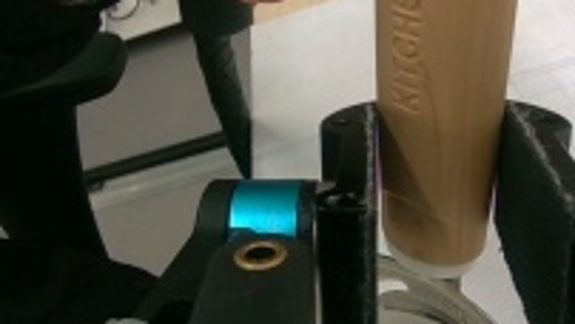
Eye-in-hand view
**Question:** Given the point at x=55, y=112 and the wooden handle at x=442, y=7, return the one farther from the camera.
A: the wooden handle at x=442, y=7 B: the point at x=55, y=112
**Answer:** B

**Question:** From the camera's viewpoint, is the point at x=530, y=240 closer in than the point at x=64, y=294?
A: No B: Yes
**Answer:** B

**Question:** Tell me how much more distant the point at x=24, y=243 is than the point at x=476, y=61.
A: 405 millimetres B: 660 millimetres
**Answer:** A

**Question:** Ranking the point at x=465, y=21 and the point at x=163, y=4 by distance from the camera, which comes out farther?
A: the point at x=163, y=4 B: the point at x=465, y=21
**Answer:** A

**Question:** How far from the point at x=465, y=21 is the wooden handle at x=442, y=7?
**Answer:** 4 millimetres

